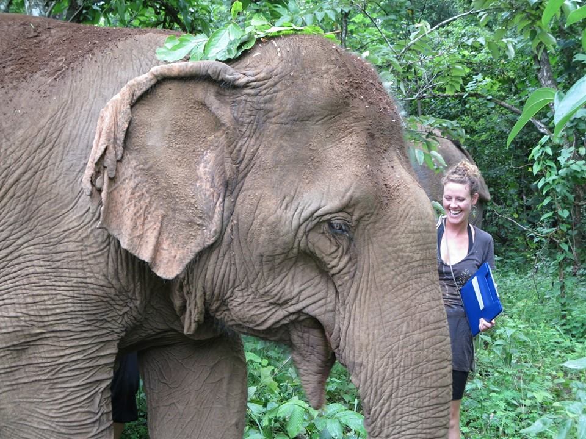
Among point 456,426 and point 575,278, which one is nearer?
point 456,426

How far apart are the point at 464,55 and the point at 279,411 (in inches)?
190

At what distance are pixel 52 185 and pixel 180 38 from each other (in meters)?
0.63

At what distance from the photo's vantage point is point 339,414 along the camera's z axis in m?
3.21

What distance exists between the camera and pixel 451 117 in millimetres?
10836

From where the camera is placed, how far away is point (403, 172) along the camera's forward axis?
7.75 ft

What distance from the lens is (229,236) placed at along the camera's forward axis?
2.40m

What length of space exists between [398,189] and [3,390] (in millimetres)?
1395

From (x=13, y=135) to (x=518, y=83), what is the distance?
310 inches

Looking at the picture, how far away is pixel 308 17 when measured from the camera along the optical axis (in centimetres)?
371

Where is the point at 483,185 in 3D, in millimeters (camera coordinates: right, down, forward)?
(1349, -240, 5473)

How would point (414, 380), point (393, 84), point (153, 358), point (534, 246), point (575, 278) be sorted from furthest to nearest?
point (534, 246) > point (575, 278) > point (393, 84) > point (153, 358) > point (414, 380)

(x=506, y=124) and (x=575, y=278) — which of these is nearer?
(x=575, y=278)

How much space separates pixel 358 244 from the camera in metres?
2.31

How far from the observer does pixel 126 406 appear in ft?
12.2

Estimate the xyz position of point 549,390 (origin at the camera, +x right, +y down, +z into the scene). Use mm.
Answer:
(1590, 1063, 4805)

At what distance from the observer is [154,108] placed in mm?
2354

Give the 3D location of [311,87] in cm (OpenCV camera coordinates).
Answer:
(6, -40, 237)

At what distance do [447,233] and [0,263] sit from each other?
245cm

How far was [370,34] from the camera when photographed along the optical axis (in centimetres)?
789

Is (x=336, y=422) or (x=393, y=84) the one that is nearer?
(x=336, y=422)

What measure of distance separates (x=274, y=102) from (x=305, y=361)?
2.74 feet

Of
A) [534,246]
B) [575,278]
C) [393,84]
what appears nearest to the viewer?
[393,84]
